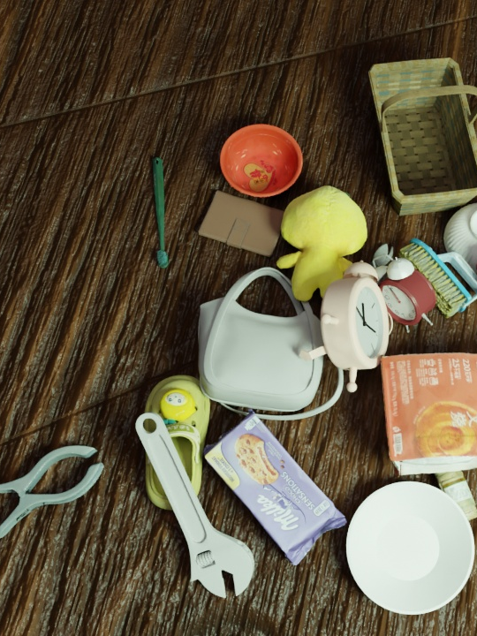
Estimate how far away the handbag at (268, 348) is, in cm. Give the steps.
Edge pixels: (262, 267), (262, 410)
True span across the line of sight ≈ 21.1 cm
Span in pixels = 410 - 267 = 143 px
Focal length ≈ 810 px
Depth = focal length · true span / span in pixels = 810 · 21.1 / 143 = 119.5 cm
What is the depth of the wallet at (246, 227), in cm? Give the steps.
Edge pixels: (206, 211), (279, 236)
True span across the line of sight ≈ 12.1 cm
Span in pixels = √((279 - 206)² + (236 - 211)²) = 77 px
Depth = focal length · true span / span in pixels = 810 · 12.1 / 77 = 127.3 cm
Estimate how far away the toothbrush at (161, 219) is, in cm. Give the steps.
Edge pixels: (157, 157), (163, 268)
True span across the line of sight ≈ 17.6 cm
Span in pixels = √((163 - 157)² + (268 - 157)²) = 111 px
Depth = focal length · true span / span in pixels = 810 · 17.6 / 111 = 128.4 cm
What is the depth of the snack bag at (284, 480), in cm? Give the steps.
Edge pixels: (227, 432), (317, 539)
True span across the line of sight ≈ 19.4 cm
Span in pixels = √((317 - 227)² + (539 - 432)²) = 140 px
Depth = focal length · true span / span in pixels = 810 · 19.4 / 140 = 112.2 cm
